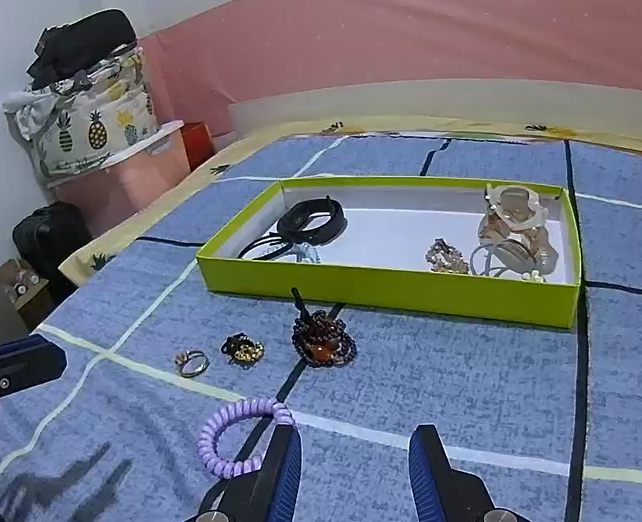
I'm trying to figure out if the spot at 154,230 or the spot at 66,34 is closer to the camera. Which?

spot at 154,230

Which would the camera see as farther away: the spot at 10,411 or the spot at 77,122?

spot at 77,122

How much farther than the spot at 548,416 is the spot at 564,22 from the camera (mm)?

885

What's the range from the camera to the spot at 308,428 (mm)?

215

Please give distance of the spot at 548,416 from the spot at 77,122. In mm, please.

1537

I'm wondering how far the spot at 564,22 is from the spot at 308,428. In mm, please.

1438

